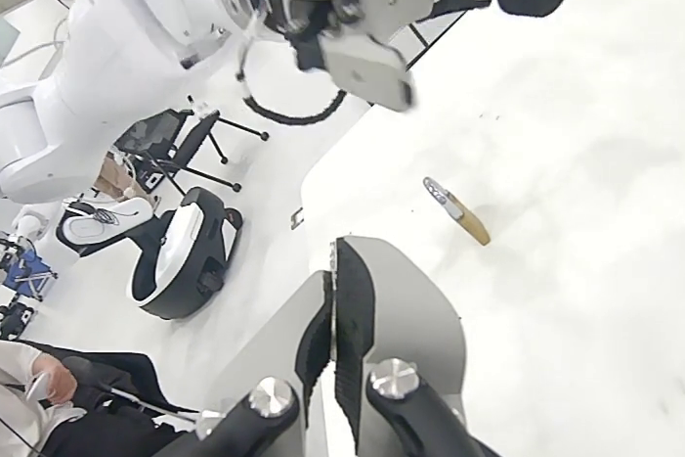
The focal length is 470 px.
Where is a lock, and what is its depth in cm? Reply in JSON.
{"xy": [460, 214], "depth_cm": 34.9}
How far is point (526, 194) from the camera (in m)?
0.352
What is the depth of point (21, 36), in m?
5.178
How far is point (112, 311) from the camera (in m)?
3.841
